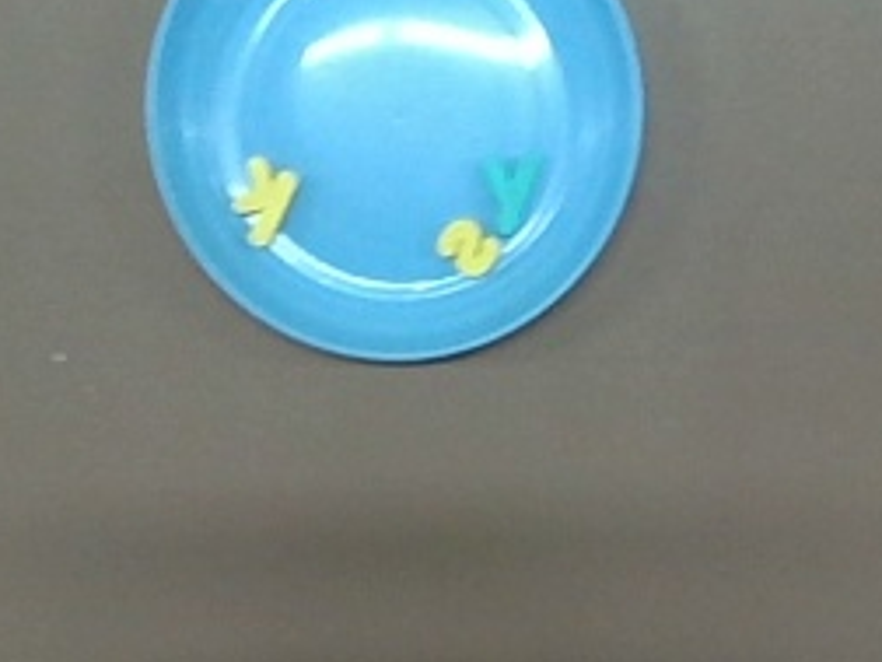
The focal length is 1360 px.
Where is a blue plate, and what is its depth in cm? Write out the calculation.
Position in the image: (393, 71)
Opposite edges: (148, 108), (642, 108)
Size in the image = 642 − 148 = 494 px
Physical size ≈ 19.7 cm
Depth = focal length × physical size / size in the image = 1360 × 19.7 / 494 = 54.2 cm
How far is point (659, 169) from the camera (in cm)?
56.7
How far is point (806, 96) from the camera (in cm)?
56.1
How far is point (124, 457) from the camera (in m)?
0.586
